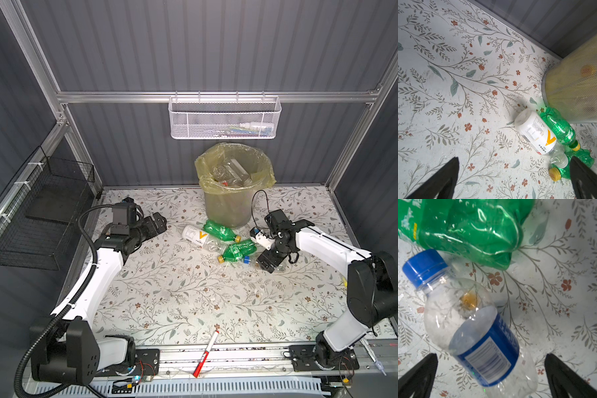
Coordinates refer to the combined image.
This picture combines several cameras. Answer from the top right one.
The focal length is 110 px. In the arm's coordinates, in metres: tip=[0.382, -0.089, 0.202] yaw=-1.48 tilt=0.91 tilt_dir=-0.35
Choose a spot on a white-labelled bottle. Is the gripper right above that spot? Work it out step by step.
White-labelled bottle: at (537, 132)
Where the gripper would land: (473, 150)
Error right in the picture: about 0.130 m
Error up in the picture: about 0.033 m
Picture right, in the arm's axes = (cos(yaw), sin(yaw)) = (cos(-1.48), sin(-1.48)) = (0.091, -0.996)
Picture up, in the arm's axes = (-sin(yaw), cos(yaw)) = (0.996, 0.091)
Move = error right * picture right + error up * picture up = 0.130 * (0.091, -0.996) + 0.033 * (0.996, 0.091) = (0.045, -0.126) m
New position = tip + move = (0.382, -0.089) + (0.045, -0.126) = (0.427, -0.215) m
Distance to move = sqrt(0.045^2 + (-0.126)^2) = 0.134 m
Lined up (within 0.02 m)? 0.134 >= 0.02, so no
